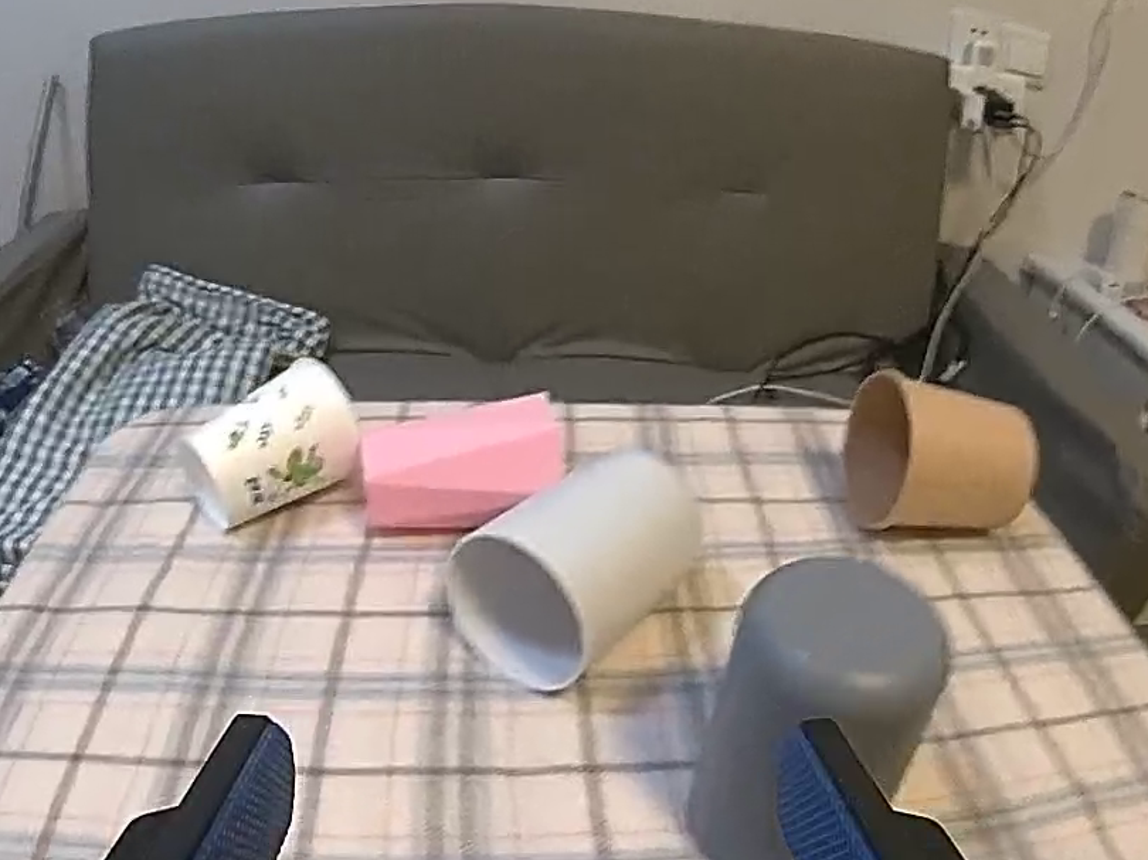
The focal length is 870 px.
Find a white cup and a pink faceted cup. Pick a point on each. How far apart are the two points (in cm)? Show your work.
White cup: pixel (573, 580), depth ≈ 31.9 cm
Pink faceted cup: pixel (457, 459), depth ≈ 41.5 cm
Offset across the image ≈ 7.1 cm
Depth offset = 41.5 - 31.9 = 9.6 cm
Distance = √(offset across the image² + depth offset²) = √(7.1² + 9.6²) = 11.9 cm
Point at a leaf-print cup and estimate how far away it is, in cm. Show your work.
Pixel: (272, 466)
Opposite edges: (191, 477), (354, 410)
Span in pixels = √((354 - 191)² + (477 - 410)²) = 176 px
Physical span ≈ 9.0 cm
Depth = focal length · physical span / span in pixels = 870 · 9.0 / 176 = 44.5 cm
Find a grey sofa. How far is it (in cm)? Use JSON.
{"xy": [506, 218], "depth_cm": 104.0}
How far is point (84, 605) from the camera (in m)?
0.380
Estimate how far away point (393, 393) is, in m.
1.014
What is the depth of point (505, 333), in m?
1.098
